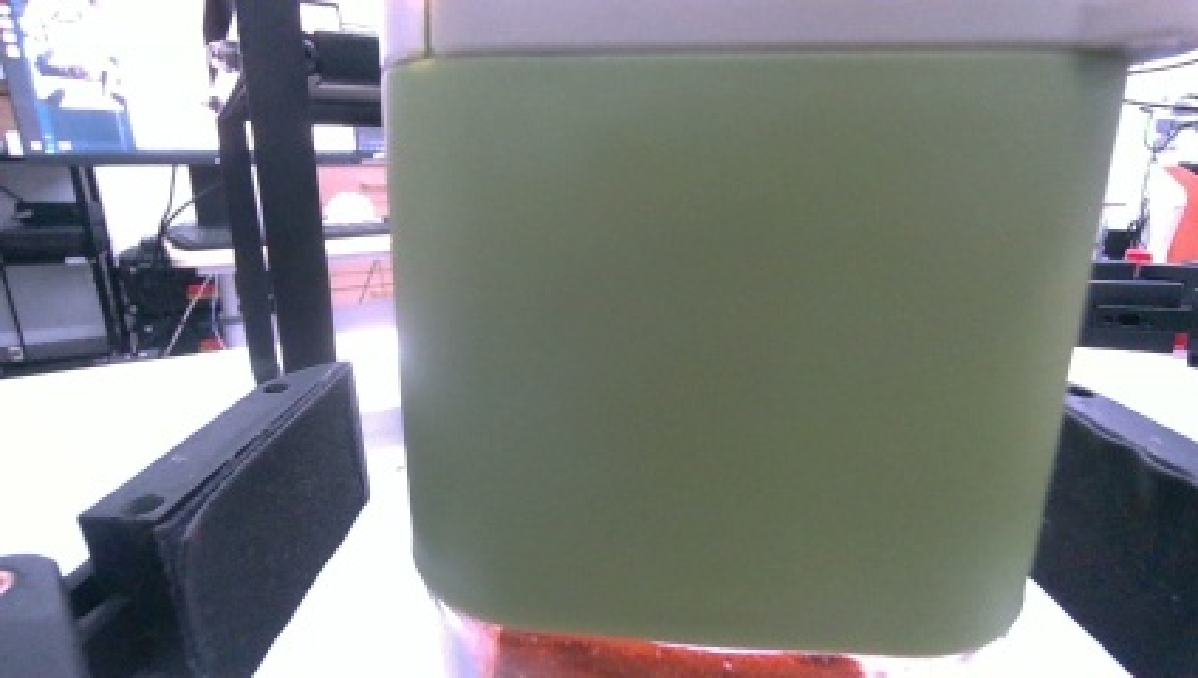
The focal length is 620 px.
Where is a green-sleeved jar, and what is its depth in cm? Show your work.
Location: (727, 351)
Opposite edges: (399, 327), (1077, 327)
Apparent size = 1077 - 399 = 678 px
True size ≈ 4.7 cm
Distance from the camera = focal length × true size / apparent size = 620 × 4.7 / 678 = 4.3 cm
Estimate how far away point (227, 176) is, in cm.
33.0
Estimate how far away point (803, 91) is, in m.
0.034
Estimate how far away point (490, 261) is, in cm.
4.5
